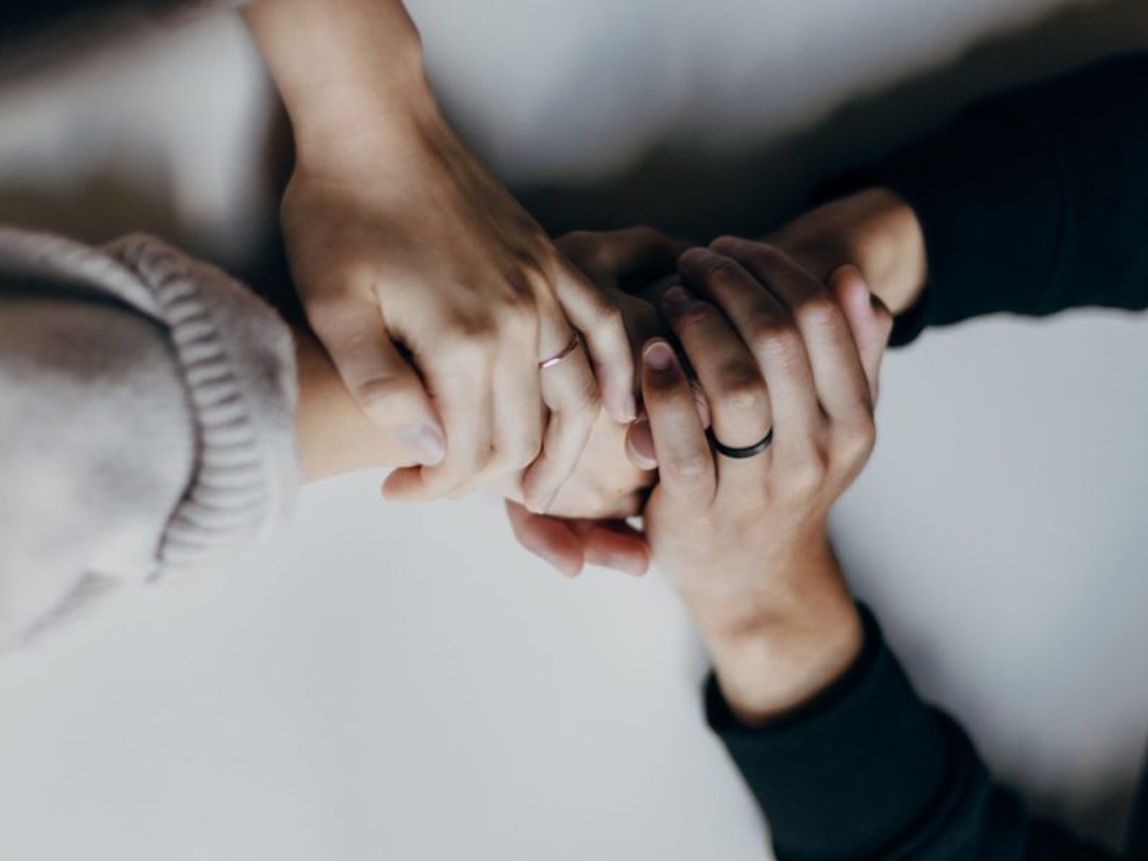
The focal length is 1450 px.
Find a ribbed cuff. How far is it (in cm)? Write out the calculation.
Position in the image: (223, 401)
Endpoints: (200, 263), (246, 544)
Span in the image = √((246 - 200)² + (544 - 263)²) = 285 px
Actual span ≈ 10.0 cm
Depth = focal length · actual span / span in the image = 1450 · 10.0 / 285 = 50.9 cm
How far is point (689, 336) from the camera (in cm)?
62.9
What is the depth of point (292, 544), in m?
0.669
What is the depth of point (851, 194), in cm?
72.7
